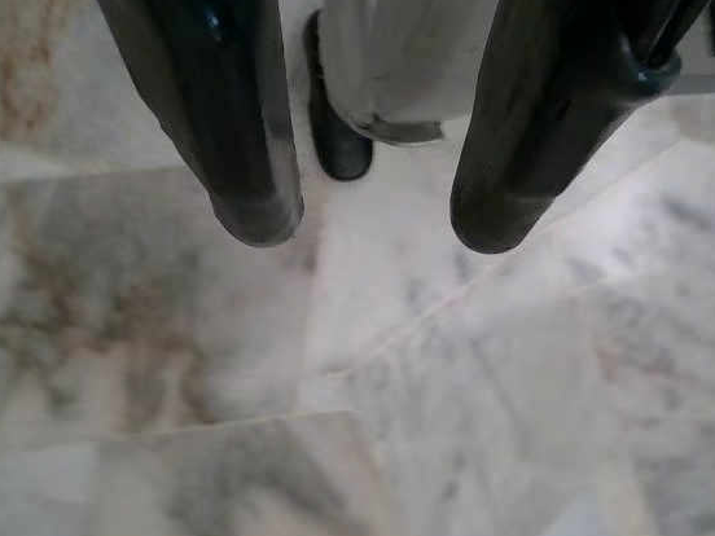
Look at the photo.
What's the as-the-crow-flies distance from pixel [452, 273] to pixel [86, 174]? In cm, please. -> 44.8 centimetres.
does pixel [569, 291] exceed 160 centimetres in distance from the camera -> No.
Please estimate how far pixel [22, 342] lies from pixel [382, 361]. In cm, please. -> 42.6 centimetres.
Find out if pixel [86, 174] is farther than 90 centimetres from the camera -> No.
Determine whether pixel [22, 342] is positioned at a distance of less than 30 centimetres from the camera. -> No.
